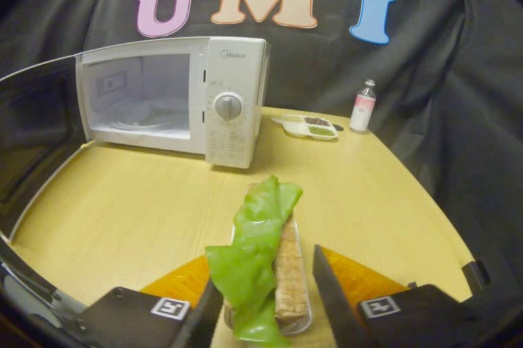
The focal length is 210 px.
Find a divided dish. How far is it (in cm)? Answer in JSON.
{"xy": [308, 126], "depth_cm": 63.3}
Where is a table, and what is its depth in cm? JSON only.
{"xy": [125, 217], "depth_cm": 25.7}
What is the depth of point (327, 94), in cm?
74.8
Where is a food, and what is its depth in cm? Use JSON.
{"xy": [262, 256], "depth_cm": 11.2}
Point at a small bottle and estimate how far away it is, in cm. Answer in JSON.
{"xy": [362, 106], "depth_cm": 62.1}
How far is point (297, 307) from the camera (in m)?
0.090
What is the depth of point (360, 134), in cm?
67.8
